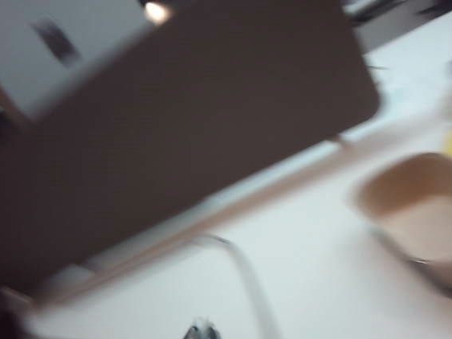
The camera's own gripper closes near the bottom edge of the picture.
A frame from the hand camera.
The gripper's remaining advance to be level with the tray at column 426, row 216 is 249mm.
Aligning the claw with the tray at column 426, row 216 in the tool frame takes 201mm to the right and 136mm down.
